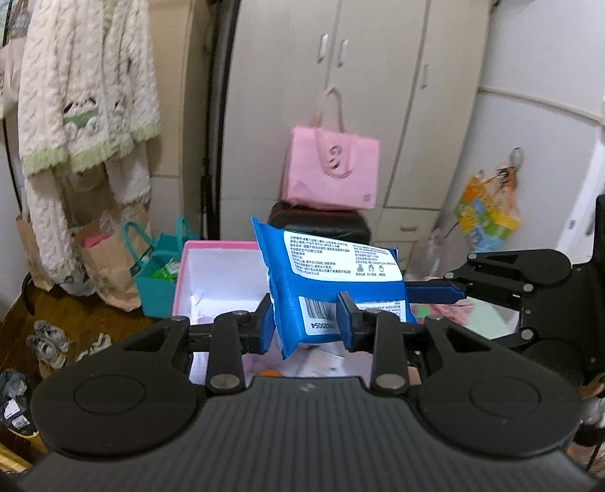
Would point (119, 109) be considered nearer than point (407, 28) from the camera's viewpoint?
Yes

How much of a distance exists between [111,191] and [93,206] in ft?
0.45

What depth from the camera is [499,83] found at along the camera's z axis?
2.796ft

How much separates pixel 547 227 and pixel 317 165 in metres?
0.82

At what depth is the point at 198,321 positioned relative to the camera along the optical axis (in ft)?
1.17

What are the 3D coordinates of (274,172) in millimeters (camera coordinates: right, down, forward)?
(-111, -223, 1008)

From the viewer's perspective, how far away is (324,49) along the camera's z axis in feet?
2.62

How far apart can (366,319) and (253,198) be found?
0.97 m

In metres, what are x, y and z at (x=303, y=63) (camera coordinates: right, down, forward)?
(-0.006, -0.564, 0.818)

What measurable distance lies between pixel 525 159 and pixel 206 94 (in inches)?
50.76

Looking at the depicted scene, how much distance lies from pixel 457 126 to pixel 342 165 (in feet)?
1.98

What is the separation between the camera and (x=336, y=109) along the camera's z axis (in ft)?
3.02

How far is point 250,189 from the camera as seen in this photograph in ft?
3.36

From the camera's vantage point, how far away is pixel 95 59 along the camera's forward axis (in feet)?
1.54

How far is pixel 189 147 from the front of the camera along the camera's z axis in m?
1.04

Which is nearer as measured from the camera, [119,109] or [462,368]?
[462,368]

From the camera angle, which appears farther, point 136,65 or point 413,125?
point 413,125

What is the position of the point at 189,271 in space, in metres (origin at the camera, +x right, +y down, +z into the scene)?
(-0.154, 0.050, 0.350)

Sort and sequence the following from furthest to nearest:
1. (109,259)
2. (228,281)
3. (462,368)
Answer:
(109,259) → (228,281) → (462,368)

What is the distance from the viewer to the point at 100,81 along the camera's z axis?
0.52 metres

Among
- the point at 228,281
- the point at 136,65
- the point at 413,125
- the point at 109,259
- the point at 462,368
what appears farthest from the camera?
the point at 413,125

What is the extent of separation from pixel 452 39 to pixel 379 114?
486 mm

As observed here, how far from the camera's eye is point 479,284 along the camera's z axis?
163 millimetres
